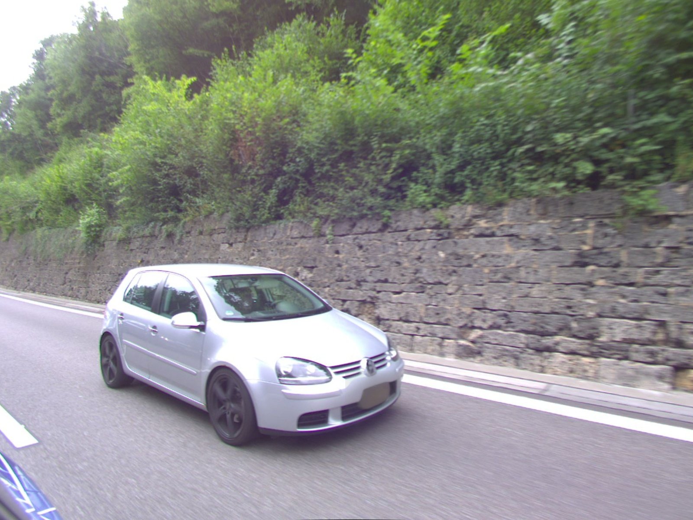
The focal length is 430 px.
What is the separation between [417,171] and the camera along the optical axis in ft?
25.3

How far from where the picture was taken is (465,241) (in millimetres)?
6403

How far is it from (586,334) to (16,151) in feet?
219

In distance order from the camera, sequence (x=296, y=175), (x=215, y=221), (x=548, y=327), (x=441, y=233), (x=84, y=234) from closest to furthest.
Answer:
1. (x=548, y=327)
2. (x=441, y=233)
3. (x=296, y=175)
4. (x=215, y=221)
5. (x=84, y=234)

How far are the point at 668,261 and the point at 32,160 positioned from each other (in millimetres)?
63988

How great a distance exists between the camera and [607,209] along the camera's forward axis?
520 cm

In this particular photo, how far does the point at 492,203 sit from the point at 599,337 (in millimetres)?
2294

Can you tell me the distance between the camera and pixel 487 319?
587 centimetres

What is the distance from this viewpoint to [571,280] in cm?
530

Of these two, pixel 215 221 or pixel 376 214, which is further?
pixel 215 221

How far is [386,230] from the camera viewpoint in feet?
24.8

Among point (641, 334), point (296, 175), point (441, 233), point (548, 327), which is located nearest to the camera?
point (641, 334)

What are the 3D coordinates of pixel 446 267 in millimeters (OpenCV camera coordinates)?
(1505, 109, 6484)

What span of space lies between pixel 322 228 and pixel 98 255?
40.6 ft

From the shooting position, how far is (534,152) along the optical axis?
6.23 m

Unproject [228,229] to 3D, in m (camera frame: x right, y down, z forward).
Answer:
(-2.94, -0.76, 10.81)

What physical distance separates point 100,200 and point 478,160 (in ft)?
54.1

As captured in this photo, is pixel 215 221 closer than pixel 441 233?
No

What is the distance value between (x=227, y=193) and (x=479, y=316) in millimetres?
7203

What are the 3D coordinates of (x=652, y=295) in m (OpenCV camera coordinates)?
(3.37, 0.38, 4.70)

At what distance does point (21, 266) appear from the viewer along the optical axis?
86.0ft

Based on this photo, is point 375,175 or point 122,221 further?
point 122,221

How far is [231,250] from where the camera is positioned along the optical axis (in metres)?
10.6
